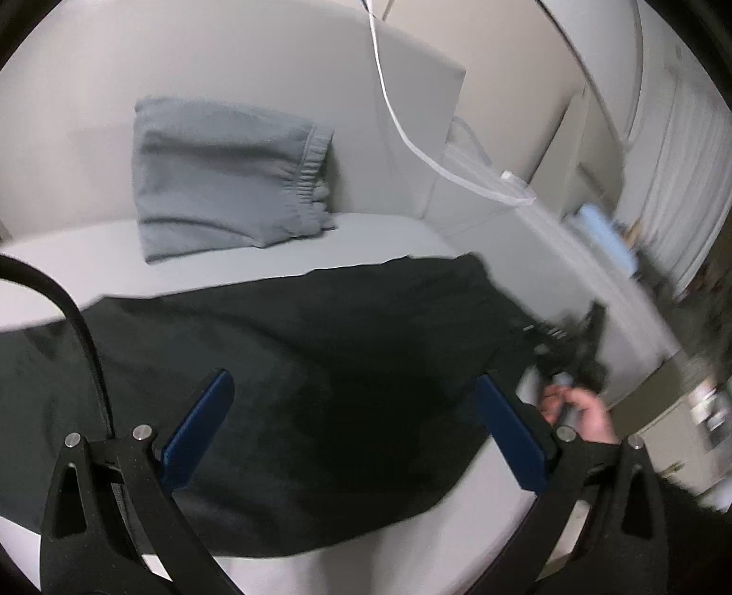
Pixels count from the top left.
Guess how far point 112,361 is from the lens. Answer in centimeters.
About 16.2 centimeters from the camera.
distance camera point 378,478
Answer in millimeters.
About 196 millimeters from the camera.
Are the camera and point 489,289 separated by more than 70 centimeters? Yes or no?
no
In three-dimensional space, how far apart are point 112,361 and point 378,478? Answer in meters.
Straight line: 0.233 meters.
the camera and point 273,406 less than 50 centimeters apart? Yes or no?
yes
